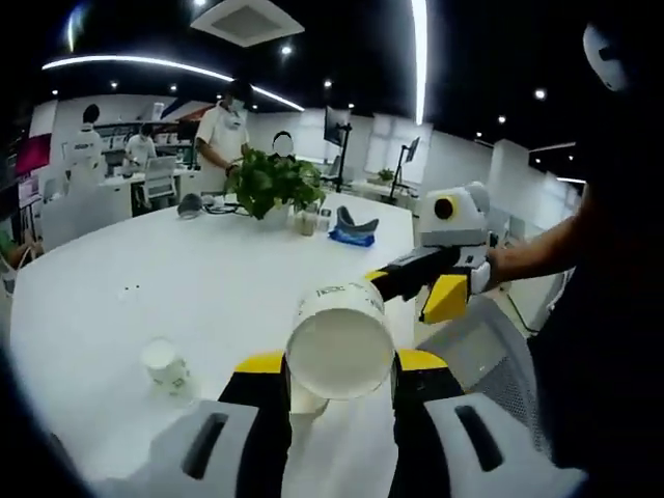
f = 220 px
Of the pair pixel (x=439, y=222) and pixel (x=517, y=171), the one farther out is pixel (x=517, y=171).
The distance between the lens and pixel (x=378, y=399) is twenty-seven centimetres.
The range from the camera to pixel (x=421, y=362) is eight centimetres.
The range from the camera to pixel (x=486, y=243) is twenty centimetres.
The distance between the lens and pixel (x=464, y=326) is thirty-two centimetres.
